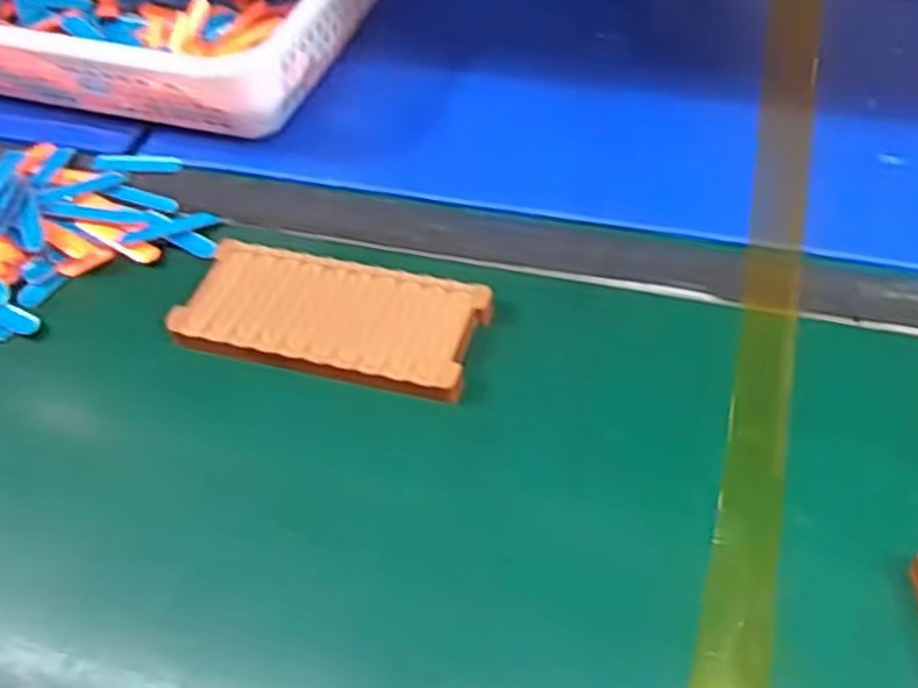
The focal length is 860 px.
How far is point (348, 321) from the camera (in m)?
0.488
